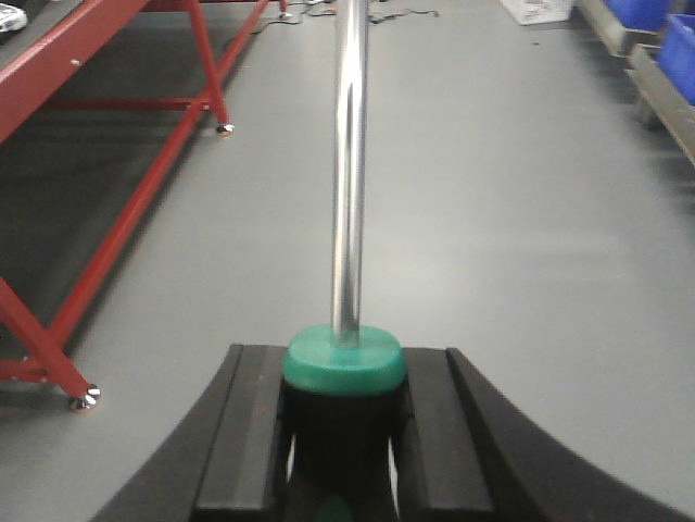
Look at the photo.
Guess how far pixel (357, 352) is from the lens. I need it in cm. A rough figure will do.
11 centimetres

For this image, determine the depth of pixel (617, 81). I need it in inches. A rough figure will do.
100 inches

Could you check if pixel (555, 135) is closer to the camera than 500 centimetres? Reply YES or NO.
YES

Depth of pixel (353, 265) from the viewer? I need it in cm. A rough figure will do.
11 centimetres

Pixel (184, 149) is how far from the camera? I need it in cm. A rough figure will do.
228 centimetres

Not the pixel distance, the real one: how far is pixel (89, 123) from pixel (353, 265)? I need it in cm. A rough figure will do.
270 centimetres

